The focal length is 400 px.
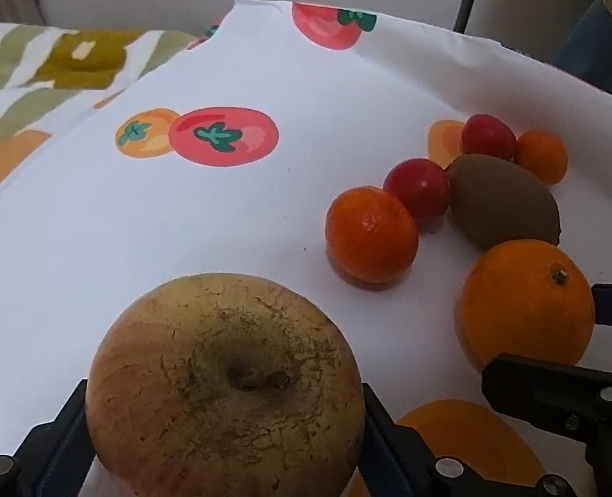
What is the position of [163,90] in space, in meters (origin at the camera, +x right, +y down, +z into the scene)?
(-0.093, -0.112, 0.248)

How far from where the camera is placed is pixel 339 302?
0.529 ft

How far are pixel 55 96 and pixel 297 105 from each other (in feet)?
1.620

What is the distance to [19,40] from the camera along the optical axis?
0.605 m

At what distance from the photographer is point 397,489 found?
7.3cm

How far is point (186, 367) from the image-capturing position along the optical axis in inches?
2.95

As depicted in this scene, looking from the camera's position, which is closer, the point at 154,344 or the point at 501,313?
the point at 154,344

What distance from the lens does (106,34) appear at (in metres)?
0.609

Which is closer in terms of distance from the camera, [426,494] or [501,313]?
[426,494]

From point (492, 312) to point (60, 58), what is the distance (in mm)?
811

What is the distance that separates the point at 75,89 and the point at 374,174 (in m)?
0.574

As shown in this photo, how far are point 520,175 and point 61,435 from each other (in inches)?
8.18

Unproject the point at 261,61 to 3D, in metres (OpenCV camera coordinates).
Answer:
(-0.028, -0.144, 0.280)

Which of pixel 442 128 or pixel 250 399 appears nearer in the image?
pixel 250 399

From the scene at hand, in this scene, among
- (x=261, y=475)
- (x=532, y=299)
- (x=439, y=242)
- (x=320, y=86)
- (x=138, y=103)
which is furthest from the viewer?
(x=320, y=86)

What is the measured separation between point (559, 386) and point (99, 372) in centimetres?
11.7

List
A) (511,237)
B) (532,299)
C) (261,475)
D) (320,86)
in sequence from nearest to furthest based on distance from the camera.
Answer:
(261,475) < (532,299) < (511,237) < (320,86)

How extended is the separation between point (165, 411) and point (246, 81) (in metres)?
0.243

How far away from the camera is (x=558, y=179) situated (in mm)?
211

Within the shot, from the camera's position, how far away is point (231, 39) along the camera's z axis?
0.300m

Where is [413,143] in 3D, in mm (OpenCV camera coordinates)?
(67, -64, 233)

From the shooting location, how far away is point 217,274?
9.8 cm

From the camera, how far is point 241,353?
0.082m
